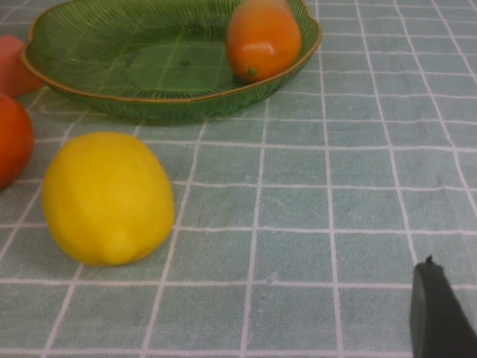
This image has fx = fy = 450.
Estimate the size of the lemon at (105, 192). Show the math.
Physical size ≈ 7.6 cm
Edges: (93, 133), (120, 264)
Size in pixels = √((120 − 93)² + (264 − 133)²) = 134 px
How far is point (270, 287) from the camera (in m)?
0.251
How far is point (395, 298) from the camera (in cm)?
24.9
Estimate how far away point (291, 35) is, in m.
0.383
